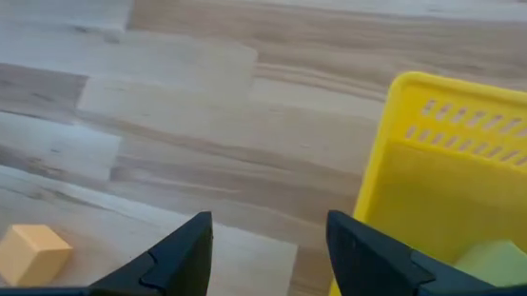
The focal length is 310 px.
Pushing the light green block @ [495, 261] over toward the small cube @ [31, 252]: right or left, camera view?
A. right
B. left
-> B
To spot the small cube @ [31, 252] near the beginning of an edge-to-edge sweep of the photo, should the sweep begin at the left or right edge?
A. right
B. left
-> B
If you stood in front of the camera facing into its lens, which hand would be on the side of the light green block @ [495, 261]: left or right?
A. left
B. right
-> A
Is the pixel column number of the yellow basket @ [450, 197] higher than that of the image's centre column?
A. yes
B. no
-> A
